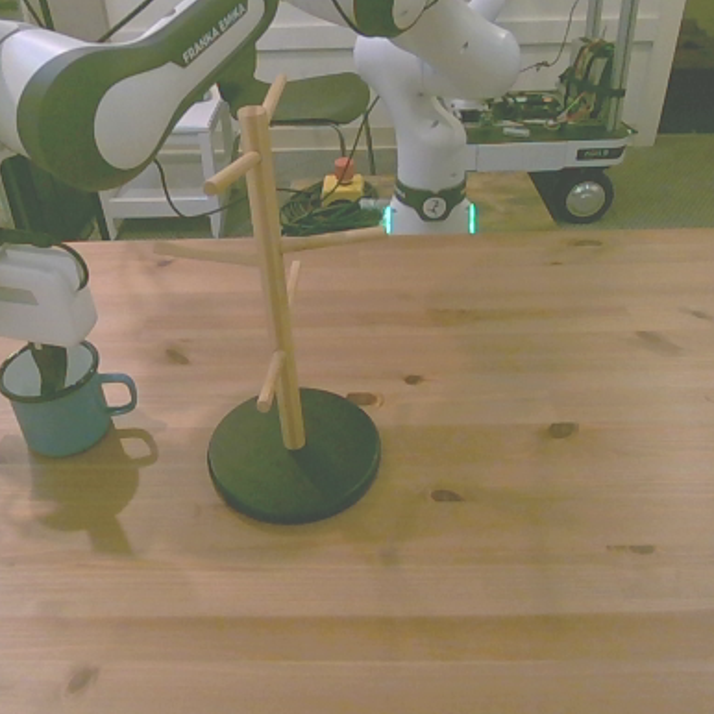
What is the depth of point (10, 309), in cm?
55.9
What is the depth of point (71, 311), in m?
0.550
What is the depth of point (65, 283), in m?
0.543
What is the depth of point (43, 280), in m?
0.534
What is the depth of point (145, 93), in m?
0.491
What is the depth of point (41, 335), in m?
0.567
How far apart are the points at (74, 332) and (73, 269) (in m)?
0.052
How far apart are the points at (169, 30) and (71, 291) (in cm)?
20.8
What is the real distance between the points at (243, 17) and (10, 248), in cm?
25.6
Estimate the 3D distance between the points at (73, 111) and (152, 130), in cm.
5.7
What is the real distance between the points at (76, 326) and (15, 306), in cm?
4.9
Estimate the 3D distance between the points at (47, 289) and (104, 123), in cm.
14.3
